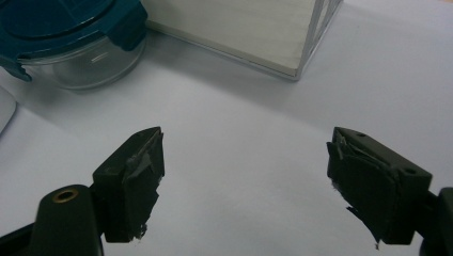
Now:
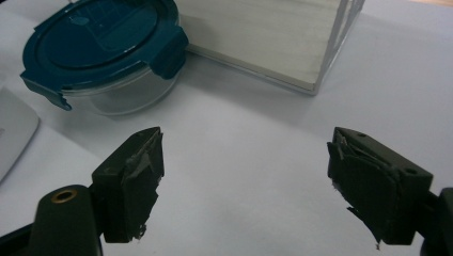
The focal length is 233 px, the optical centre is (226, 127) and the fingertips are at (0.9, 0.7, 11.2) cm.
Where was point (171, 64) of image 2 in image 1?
[130, 36]
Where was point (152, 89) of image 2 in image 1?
[114, 63]
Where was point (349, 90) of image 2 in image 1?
[331, 76]
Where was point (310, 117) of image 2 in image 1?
[293, 103]
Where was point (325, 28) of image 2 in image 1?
[308, 16]
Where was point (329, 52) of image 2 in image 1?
[310, 39]
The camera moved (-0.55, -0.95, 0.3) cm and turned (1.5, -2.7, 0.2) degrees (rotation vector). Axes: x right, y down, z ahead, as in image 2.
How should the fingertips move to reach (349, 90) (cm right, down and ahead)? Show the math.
In image 1: (331, 76)
Lens distortion: small
Corrected for the turn = (331, 76) rotated by (-1.5, 2.7, -0.2) degrees = (344, 81)
Shift in y = 81 - 90 = -9 px, too small to triangulate
Depth ~ 23.2 cm
Right of the camera ~ 12.4 cm
Down from the camera ~ -3.8 cm
From the fingertips = (right, down, depth) - fingertips = (12.4, -3.8, 23.2) - (0.9, 0.7, 11.2) = (11.5, -4.5, 12.0) cm
Between the fingers? no
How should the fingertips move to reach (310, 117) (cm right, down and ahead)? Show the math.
In image 1: (293, 103)
Lens distortion: small
Corrected for the turn = (293, 103) rotated by (-1.5, 2.7, -0.2) degrees = (305, 109)
Shift in y = 109 - 117 = -8 px, too small to triangulate
Depth ~ 22.1 cm
Right of the camera = (x - centre x) * depth / focal length = (310 - 226) * 22.1 / 233 = 8.0 cm
Down from the camera = (y - centre y) * depth / focal length = (117 - 127) * 22.1 / 233 = -0.9 cm
From the fingertips = (right, down, depth) - fingertips = (8.0, -0.9, 22.1) - (0.9, 0.7, 11.2) = (7.1, -1.6, 10.9) cm
Between the fingers? no
